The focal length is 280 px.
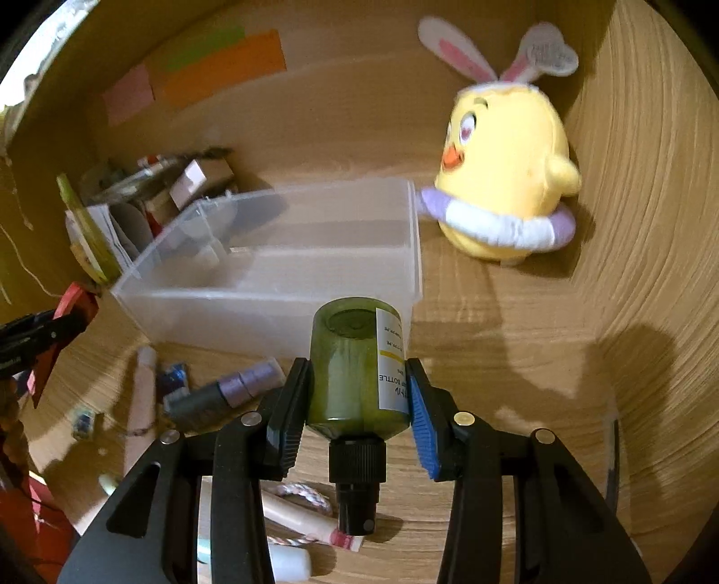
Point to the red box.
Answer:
(67, 310)

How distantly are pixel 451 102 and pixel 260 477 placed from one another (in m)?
0.375

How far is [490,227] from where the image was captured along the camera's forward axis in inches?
7.08

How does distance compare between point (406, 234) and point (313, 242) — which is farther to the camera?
point (313, 242)

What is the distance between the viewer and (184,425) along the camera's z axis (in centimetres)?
15.1

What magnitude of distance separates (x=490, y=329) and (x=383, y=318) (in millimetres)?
137

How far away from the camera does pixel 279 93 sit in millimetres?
279

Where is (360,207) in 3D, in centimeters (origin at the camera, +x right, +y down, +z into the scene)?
(0.5, -9.2, 27.2)

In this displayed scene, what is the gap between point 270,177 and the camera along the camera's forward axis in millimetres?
369

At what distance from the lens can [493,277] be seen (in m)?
0.247

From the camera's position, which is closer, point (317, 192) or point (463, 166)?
point (463, 166)

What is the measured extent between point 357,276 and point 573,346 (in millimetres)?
212

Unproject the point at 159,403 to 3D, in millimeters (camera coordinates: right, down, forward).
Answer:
(-162, 87, 176)

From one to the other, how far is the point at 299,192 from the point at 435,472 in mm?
267

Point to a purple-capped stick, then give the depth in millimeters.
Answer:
(224, 391), 167 millimeters

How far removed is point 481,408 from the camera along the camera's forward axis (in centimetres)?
16.0

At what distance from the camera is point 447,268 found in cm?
26.4

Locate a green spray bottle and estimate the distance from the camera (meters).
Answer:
[359,373], 0.095 meters

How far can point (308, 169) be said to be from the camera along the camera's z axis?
14.02 inches
